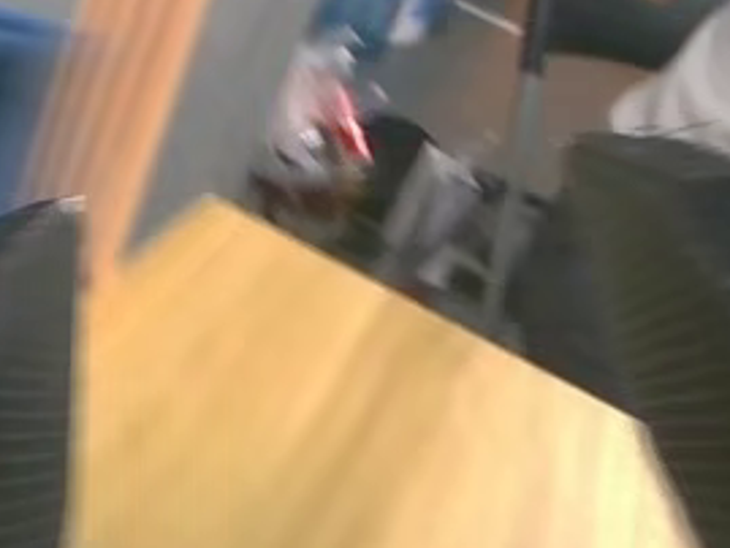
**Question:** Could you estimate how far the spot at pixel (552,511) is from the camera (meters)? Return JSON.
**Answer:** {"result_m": 0.435}

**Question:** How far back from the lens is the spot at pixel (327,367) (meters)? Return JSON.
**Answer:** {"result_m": 0.444}

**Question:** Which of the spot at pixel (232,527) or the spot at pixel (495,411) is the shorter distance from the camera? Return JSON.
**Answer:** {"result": "spot at pixel (232,527)"}

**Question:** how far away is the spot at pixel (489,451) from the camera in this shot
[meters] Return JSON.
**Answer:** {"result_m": 0.447}

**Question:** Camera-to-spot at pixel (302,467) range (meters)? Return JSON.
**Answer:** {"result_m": 0.395}

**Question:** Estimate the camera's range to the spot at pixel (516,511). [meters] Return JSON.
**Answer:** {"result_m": 0.426}

